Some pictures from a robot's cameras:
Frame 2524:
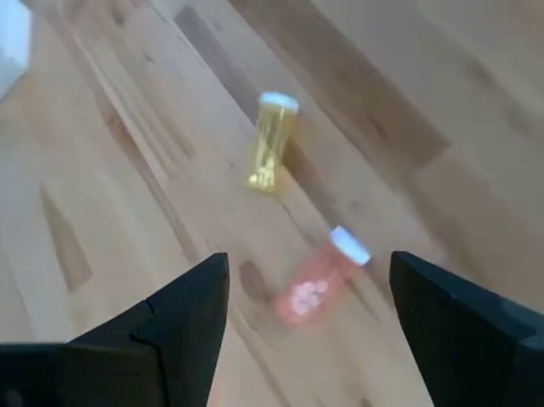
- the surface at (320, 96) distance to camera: 24.9 cm
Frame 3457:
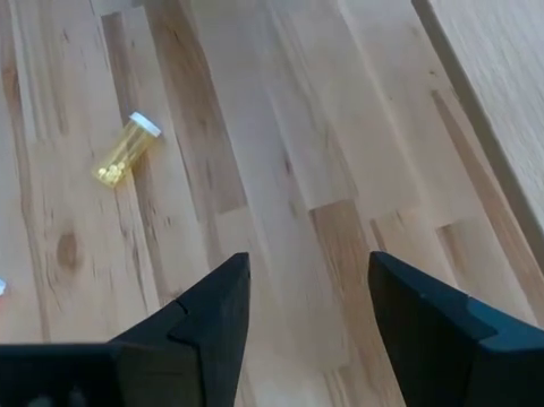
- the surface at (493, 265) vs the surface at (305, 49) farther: the surface at (305, 49)
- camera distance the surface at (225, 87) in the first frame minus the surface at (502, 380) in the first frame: 21.9 cm
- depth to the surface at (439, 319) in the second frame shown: 6.7 cm
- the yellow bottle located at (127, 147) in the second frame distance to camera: 31.6 cm
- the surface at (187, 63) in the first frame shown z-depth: 29.6 cm
